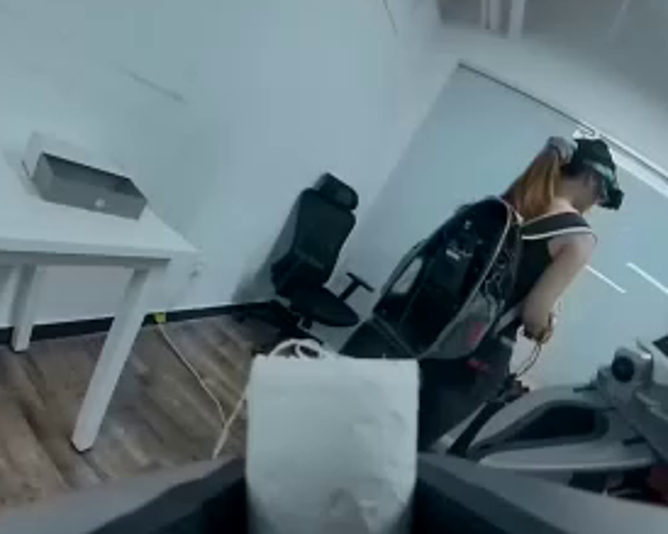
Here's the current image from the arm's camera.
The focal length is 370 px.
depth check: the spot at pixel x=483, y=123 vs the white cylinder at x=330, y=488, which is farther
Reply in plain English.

The spot at pixel x=483, y=123, I'd say.

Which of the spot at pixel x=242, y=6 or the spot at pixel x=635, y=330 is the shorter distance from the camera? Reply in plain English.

It looks like the spot at pixel x=242, y=6 is nearer.

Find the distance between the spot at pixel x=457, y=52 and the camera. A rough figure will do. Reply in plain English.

7 ft.

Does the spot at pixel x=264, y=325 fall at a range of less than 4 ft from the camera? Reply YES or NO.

NO.

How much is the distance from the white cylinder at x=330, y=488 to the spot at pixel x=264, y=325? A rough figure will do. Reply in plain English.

Roughly 8 ft.

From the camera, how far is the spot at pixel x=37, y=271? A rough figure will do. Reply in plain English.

3 ft from the camera.

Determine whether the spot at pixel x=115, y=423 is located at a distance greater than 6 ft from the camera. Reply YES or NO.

NO.

